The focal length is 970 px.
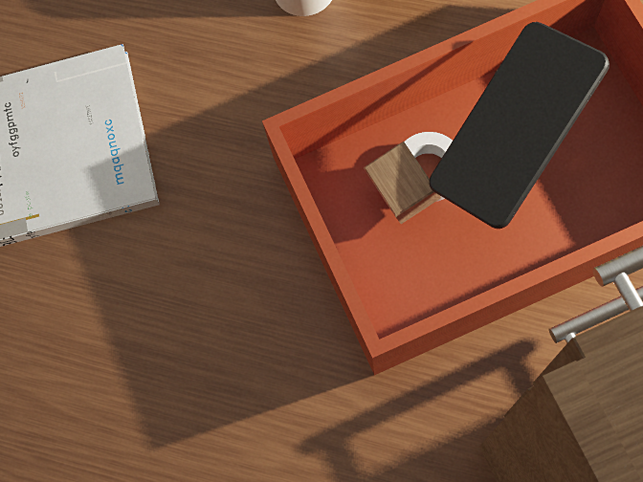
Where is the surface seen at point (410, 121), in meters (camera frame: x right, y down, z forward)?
(0.074, -0.099, 0.810)

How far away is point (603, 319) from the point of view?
2.183 feet

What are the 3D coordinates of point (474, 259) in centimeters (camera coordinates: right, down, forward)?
(12.0, 1.5, 77.2)

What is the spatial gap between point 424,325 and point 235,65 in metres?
0.300

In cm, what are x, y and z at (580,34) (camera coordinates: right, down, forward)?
(21.7, -17.3, 82.2)

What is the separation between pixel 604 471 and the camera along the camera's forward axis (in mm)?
409

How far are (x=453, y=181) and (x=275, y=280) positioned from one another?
0.540 ft

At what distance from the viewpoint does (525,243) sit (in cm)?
77.3

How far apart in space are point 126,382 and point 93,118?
22.5cm

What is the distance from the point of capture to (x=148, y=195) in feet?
2.609

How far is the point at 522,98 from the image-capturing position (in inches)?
28.05

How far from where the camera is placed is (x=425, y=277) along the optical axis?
0.770 metres

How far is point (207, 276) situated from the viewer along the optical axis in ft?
2.579

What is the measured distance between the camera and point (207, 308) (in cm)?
77.8

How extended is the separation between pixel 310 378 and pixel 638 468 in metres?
0.375

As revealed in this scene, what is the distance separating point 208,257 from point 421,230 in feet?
0.570

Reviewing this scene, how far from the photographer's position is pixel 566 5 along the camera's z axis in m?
0.761
